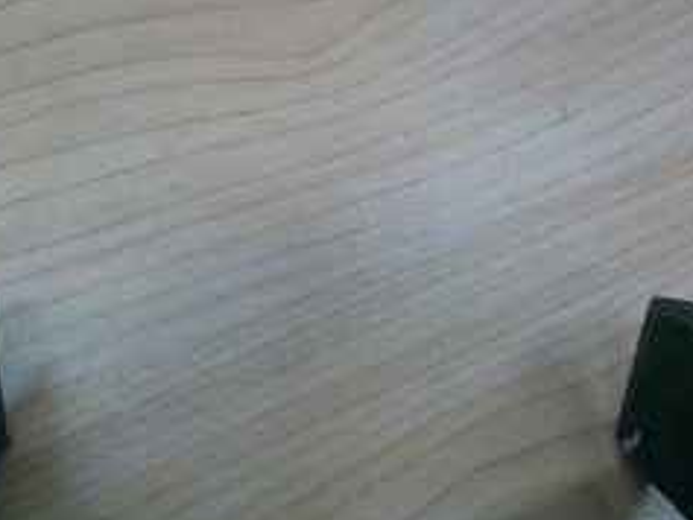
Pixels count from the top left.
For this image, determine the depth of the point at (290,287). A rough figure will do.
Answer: Somewhere near 11 centimeters.
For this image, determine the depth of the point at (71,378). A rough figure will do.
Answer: Somewhere near 9 centimeters.
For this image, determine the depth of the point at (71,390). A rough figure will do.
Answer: Somewhere near 9 centimeters.
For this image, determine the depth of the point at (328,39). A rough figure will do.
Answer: Somewhere near 13 centimeters.
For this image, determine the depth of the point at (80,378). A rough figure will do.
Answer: Somewhere near 9 centimeters.
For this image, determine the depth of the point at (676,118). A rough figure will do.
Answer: Somewhere near 13 centimeters.
